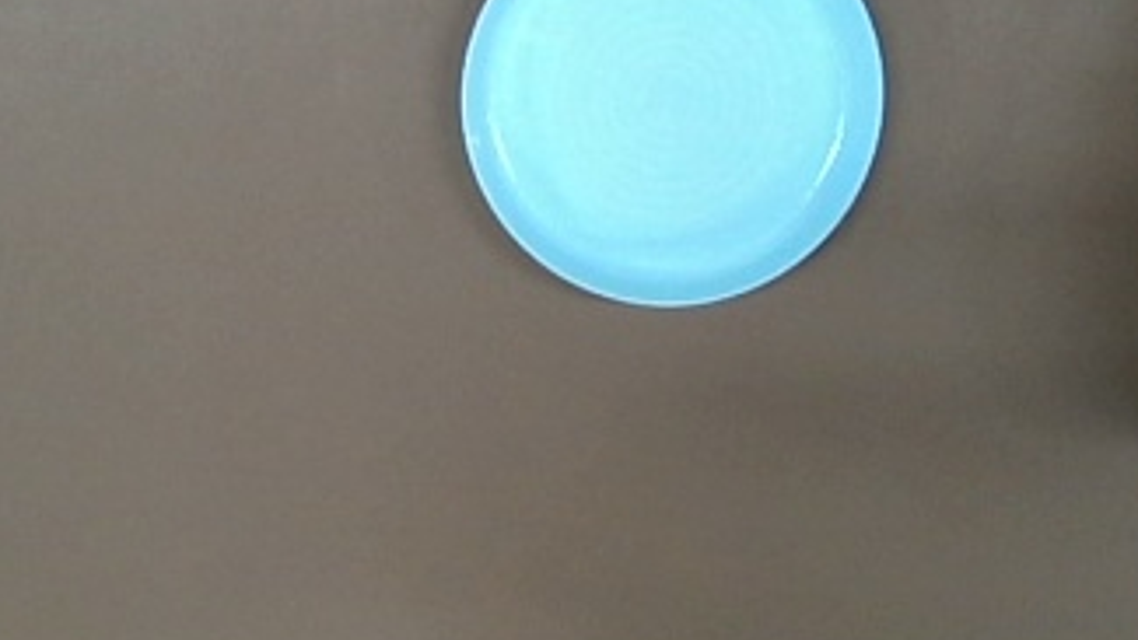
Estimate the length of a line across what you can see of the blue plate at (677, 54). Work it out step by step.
True size ≈ 18.4 cm
Edge pixels: (463, 97), (880, 97)
Apparent size = 880 - 463 = 417 px
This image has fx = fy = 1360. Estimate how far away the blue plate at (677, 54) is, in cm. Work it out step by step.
Depth = focal length · true size / apparent size = 1360 · 18.4 / 417 = 60.0 cm
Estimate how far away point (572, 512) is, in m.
0.655
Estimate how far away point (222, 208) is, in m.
0.643
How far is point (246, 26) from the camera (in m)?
0.628
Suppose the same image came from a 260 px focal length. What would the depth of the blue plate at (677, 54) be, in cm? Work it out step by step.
Depth = focal length · true size / apparent size = 260 · 18.4 / 417 = 11.5 cm
